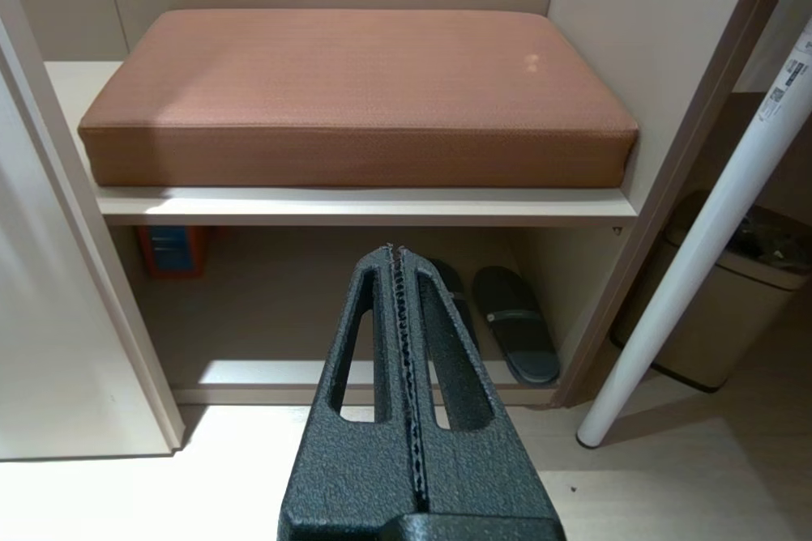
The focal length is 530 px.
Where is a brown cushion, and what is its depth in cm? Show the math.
Pixel: (259, 98)
Edges: (97, 97), (616, 98)
Apparent span = sqrt((616 - 97)**2 + (98 - 97)**2) = 519 px
Physical span ~ 66.6 cm
Depth = focal length * physical span / apparent span = 530 * 66.6 / 519 = 68.0 cm
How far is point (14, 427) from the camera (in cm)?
78.7
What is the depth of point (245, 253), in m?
1.104
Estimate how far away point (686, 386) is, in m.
0.948
